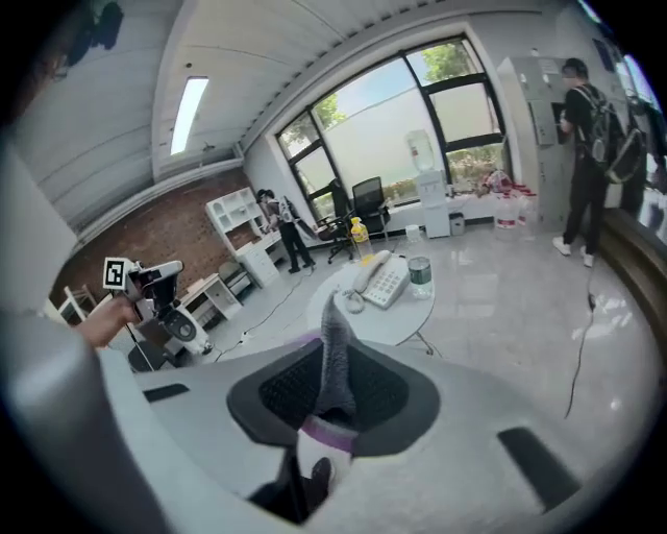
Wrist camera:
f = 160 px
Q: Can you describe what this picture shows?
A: A fisheye view of a bright room with large windows, two people standing in the background, and a round white table holding a phone and some bottles.
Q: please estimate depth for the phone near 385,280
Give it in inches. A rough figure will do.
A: 21 in
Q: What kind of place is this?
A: An indoor office or workspace
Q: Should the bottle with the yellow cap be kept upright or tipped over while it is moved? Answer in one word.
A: Upright
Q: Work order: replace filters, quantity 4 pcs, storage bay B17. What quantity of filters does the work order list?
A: The work order lists 4 pcs of filters.
